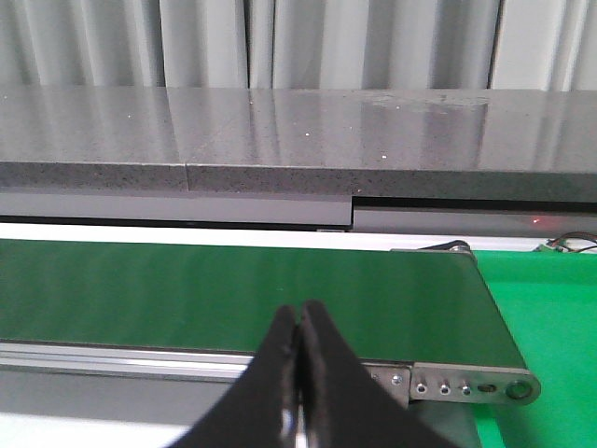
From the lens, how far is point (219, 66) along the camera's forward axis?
4.014ft

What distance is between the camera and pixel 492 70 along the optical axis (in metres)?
1.169

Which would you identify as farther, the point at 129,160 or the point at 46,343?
the point at 129,160

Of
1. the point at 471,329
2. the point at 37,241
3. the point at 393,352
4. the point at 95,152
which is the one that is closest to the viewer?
the point at 393,352

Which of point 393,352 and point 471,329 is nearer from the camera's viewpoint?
point 393,352

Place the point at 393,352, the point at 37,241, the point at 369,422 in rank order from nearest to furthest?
the point at 369,422 → the point at 393,352 → the point at 37,241

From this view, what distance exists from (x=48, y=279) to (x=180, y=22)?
0.979 m

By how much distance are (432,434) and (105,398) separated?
0.369 meters

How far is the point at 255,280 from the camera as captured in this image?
1.286 feet

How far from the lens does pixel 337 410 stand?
0.069 metres

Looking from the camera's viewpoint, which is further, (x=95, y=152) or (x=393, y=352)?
(x=95, y=152)

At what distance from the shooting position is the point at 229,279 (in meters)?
0.394

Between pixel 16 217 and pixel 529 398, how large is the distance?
0.681 meters

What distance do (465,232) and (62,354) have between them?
49.6cm

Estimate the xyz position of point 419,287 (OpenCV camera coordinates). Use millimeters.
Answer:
(102, 61, 381)

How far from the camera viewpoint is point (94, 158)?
0.637 m

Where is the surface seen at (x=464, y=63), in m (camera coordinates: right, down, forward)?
(0.438, -0.390, 1.202)

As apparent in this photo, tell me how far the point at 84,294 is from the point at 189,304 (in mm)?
90

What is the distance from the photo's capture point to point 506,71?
3.745 feet

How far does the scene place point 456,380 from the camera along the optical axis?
297 mm

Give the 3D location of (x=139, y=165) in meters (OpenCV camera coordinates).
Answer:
(-0.207, -0.063, 0.610)

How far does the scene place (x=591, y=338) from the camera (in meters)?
0.419

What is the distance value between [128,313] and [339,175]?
1.062ft
